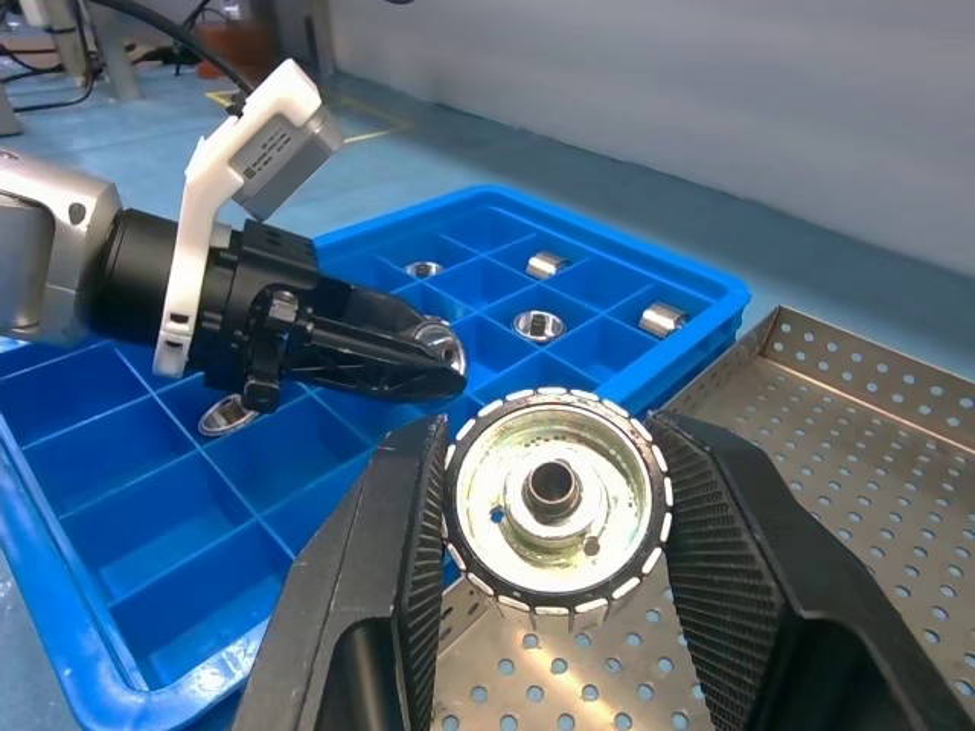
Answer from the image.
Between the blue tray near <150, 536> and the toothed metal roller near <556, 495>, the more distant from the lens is the blue tray.
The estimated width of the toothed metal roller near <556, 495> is 3.4 centimeters.
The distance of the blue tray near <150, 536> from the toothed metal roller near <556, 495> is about 25.0 centimeters.
